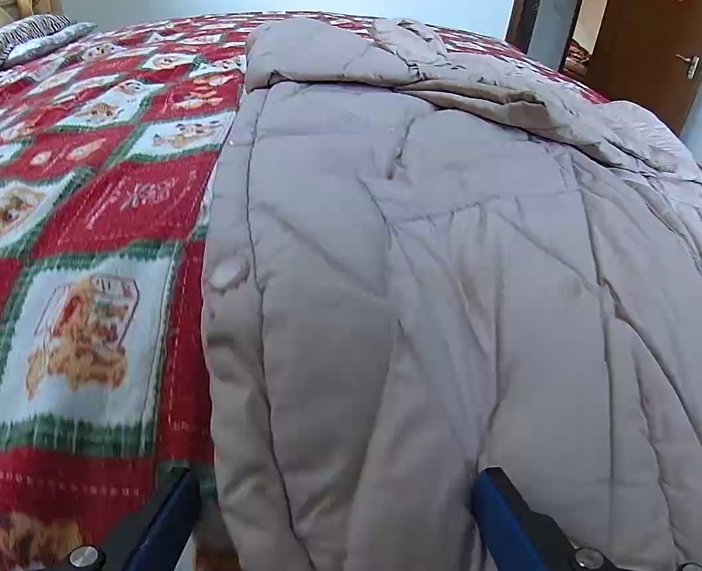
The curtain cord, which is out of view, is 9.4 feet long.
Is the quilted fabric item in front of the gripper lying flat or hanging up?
Lying flat

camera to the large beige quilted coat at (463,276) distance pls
14.2 cm.

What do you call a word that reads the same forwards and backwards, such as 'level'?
A palindrome

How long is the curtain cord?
9.4 feet

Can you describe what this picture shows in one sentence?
A beige quilted garment lies on a bed with a red, white and green patchwork-patterned cover, with gripper fingers at the bottom edge and a brown door in the background.

